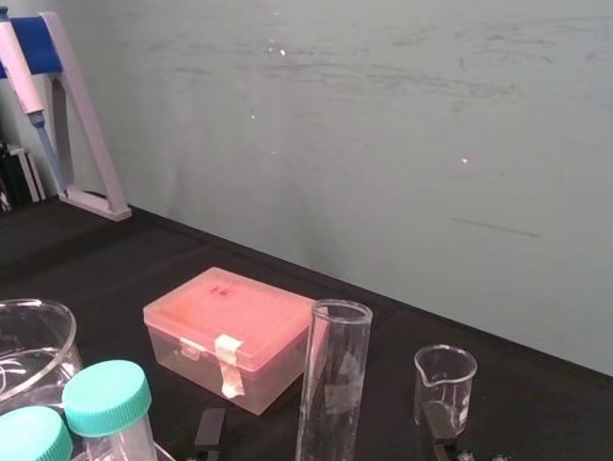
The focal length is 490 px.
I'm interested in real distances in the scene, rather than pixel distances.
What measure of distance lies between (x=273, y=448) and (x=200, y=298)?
0.132 metres

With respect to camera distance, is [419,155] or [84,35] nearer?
[419,155]

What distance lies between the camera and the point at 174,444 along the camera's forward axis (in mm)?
325

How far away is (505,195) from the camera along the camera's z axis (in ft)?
2.154

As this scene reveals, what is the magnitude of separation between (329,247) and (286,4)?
414 mm

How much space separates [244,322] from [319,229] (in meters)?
0.554

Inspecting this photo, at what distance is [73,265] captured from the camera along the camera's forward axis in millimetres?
572

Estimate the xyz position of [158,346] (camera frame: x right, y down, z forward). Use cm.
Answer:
(-12.1, 9.5, 38.8)

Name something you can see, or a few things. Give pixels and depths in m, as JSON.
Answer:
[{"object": "test tube", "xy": [330, 416], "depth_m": 0.149}]

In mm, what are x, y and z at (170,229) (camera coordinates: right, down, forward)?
(-184, -1, 653)

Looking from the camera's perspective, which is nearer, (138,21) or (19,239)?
(19,239)

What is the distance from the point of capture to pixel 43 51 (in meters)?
0.622

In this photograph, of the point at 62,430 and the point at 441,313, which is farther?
the point at 441,313

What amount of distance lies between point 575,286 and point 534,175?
0.157 m

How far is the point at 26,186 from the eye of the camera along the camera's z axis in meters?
1.578

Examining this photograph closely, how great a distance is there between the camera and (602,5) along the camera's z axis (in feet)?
1.707

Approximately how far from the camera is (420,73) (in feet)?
2.204

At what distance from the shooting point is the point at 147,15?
99.6 centimetres
